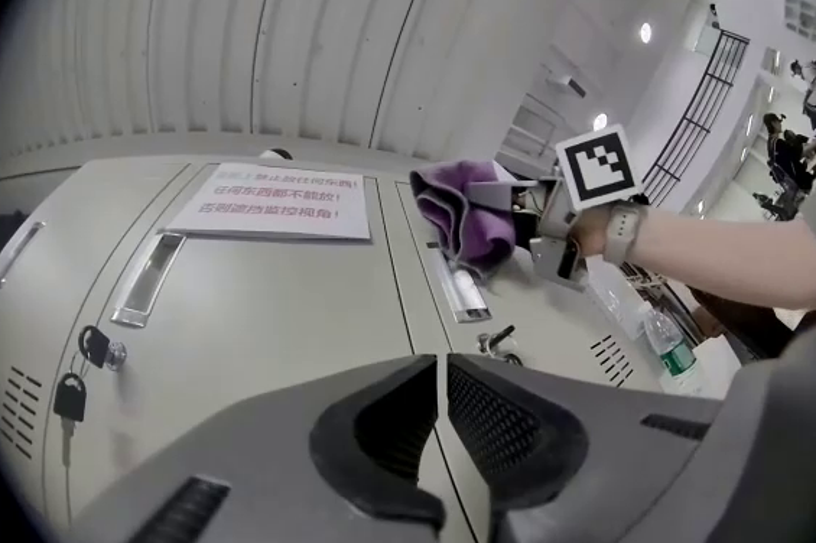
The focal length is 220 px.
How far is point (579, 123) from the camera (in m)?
3.82
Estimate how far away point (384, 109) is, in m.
1.18
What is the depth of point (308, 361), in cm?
12.2
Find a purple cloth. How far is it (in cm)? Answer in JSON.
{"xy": [477, 236], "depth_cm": 23.5}
